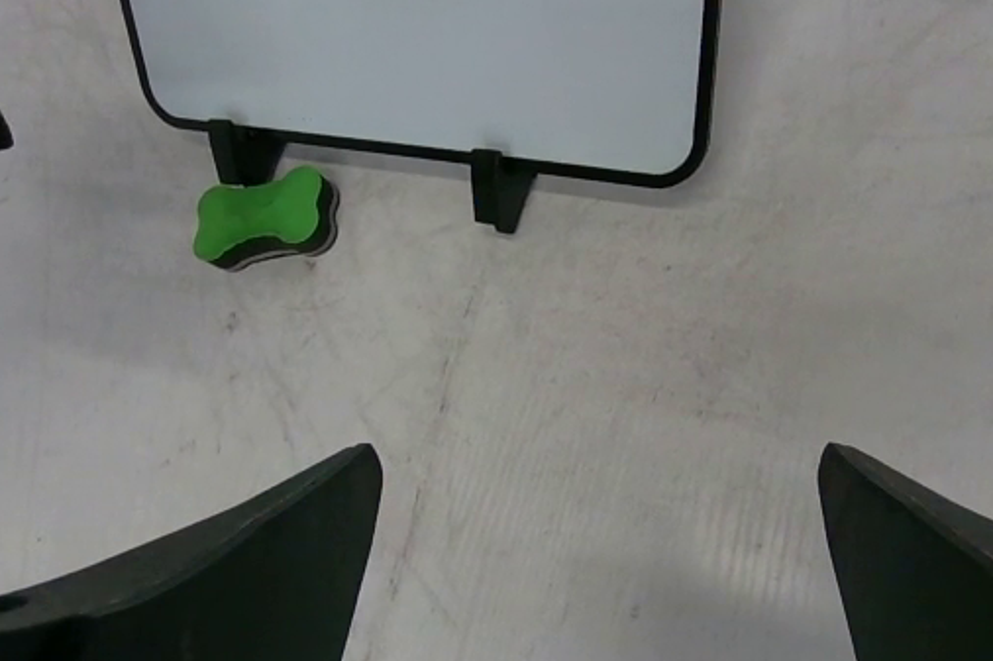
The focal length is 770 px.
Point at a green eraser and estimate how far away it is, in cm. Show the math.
Position in the image: (275, 220)
Endpoints: (259, 186), (272, 258)
Span in pixels = sqrt((272 - 259)^2 + (258 - 186)^2) = 73 px
Real span ≈ 3.5 cm
Depth = focal length * real span / span in pixels = 770 * 3.5 / 73 = 36.9 cm
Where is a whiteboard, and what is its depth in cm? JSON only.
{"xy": [536, 30], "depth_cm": 29.5}
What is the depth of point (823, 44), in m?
0.32
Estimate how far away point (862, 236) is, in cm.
29.8
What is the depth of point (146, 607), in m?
0.08
